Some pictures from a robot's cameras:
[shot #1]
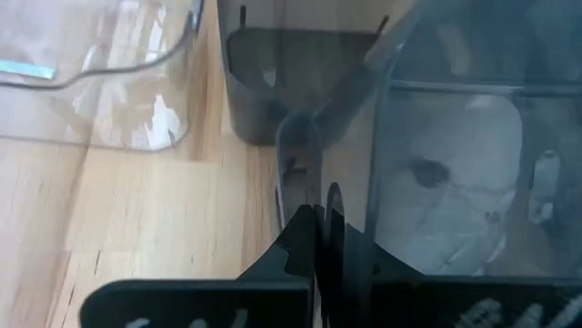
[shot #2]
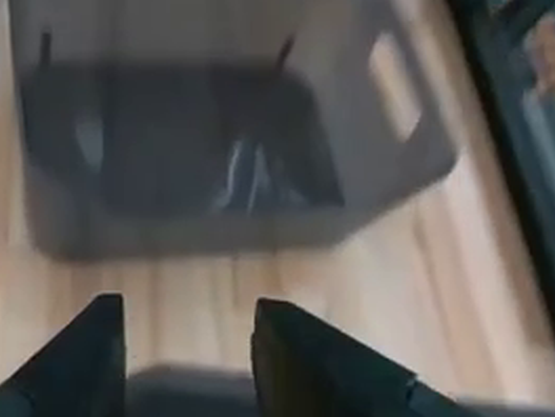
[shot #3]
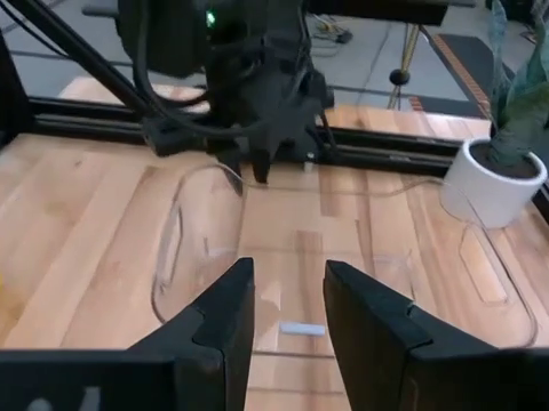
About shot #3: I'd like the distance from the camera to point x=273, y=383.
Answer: It's roughly 0.305 m from the lens.
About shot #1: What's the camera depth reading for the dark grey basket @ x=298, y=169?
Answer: Roughly 0.236 m from the viewpoint.
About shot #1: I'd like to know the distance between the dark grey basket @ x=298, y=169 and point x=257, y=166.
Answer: I get 0.033 m.
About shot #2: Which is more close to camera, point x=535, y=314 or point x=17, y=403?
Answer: Point x=17, y=403 is nearer the lens.
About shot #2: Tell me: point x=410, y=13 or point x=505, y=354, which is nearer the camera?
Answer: Point x=505, y=354, it seems.
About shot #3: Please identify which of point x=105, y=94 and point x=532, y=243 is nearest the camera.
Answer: The closer one is point x=532, y=243.
